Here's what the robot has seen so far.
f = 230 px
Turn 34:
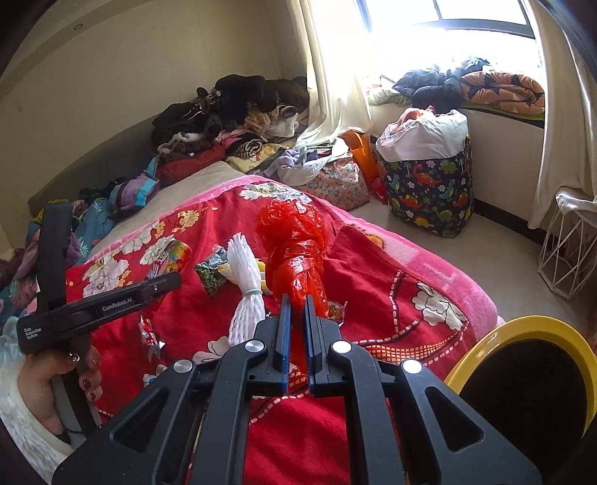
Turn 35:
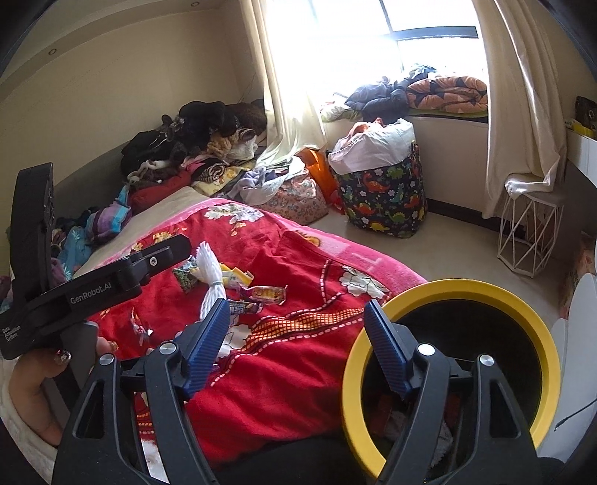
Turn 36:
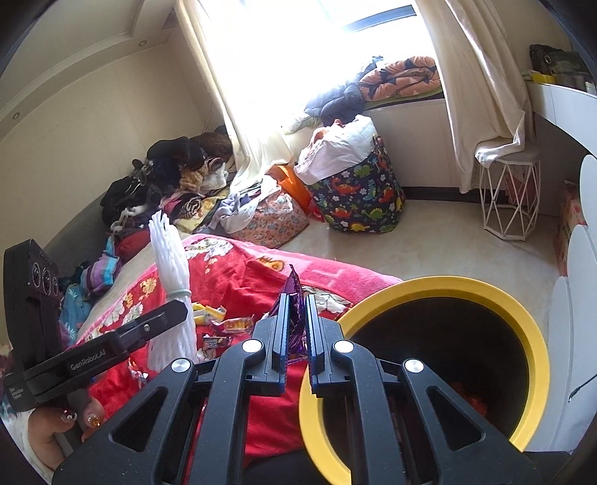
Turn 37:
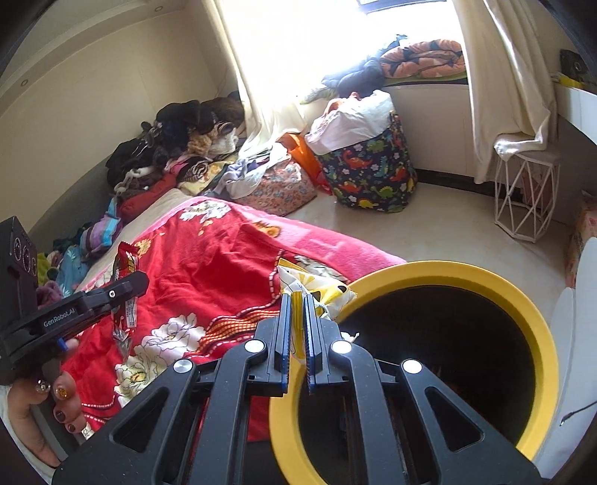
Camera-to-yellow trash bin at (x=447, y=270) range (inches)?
8.2 inches
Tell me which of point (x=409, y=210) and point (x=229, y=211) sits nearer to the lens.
point (x=229, y=211)
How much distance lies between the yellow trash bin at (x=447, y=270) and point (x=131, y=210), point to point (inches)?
67.5 inches
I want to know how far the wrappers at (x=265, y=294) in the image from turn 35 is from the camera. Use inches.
13.7 inches
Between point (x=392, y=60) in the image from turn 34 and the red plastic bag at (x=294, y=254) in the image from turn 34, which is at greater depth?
point (x=392, y=60) in the image from turn 34
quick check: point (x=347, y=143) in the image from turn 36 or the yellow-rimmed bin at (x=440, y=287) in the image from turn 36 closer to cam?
the yellow-rimmed bin at (x=440, y=287) in the image from turn 36
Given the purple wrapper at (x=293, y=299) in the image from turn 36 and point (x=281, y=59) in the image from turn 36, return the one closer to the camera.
the purple wrapper at (x=293, y=299) in the image from turn 36
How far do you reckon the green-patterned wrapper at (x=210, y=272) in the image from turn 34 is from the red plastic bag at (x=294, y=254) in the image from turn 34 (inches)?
7.4 inches
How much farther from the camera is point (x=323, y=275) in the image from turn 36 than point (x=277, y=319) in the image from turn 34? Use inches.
11.6 inches
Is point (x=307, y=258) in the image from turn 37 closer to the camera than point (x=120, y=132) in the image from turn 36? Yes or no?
yes
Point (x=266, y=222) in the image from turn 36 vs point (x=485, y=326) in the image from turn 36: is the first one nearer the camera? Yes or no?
no
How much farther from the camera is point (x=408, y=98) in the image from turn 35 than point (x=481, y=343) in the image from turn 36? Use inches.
33.2 inches
